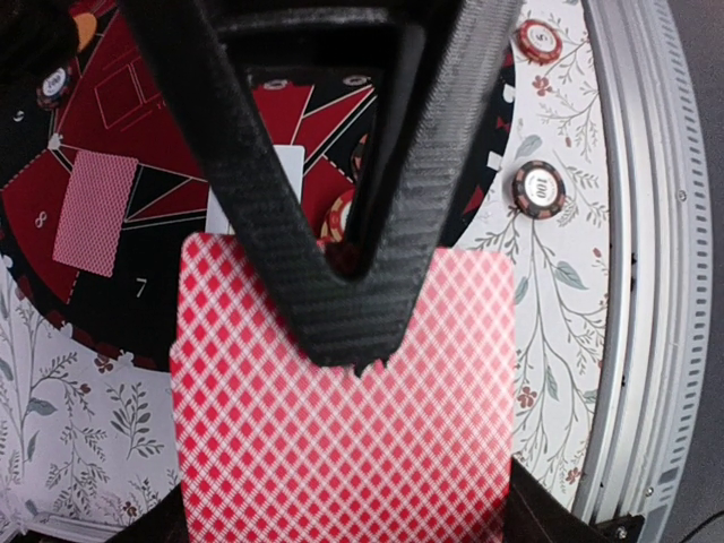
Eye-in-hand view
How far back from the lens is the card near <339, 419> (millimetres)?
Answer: 61
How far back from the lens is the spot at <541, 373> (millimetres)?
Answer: 251
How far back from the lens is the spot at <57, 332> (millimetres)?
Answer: 236
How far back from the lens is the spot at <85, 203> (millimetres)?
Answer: 237
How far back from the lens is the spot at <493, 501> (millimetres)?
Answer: 64
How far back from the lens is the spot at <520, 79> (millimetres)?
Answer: 256
